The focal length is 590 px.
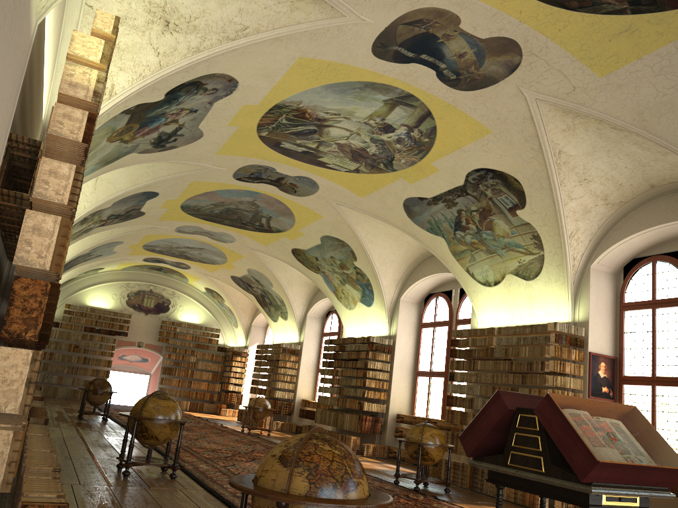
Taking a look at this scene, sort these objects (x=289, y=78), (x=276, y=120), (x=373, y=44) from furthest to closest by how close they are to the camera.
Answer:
1. (x=276, y=120)
2. (x=289, y=78)
3. (x=373, y=44)

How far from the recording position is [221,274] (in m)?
29.8

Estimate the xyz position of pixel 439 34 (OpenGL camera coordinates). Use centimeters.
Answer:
(161, 368, -934)

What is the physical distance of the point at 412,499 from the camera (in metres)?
11.0

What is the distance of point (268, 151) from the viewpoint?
14.6 meters

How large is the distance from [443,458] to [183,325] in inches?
875

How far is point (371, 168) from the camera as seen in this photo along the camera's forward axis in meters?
14.7

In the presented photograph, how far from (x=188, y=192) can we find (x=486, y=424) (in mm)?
13754

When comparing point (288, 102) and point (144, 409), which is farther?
point (288, 102)

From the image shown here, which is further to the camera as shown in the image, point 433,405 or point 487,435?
point 433,405

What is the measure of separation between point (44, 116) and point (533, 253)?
1044 cm

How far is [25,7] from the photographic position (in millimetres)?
3816

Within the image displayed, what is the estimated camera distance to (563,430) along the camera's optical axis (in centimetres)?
535

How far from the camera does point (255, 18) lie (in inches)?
339

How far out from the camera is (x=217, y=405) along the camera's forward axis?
3296cm

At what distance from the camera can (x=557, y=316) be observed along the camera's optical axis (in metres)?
13.7

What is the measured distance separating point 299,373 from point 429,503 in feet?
53.0

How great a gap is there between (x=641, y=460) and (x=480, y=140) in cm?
809

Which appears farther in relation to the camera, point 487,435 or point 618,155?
point 618,155

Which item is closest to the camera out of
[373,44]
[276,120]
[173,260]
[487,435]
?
[487,435]

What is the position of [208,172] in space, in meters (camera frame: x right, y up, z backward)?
(-3.57, 2.55, -16.12)

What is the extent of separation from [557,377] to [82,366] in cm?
2676

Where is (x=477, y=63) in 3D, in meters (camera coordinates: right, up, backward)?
(2.35, 3.44, -9.95)
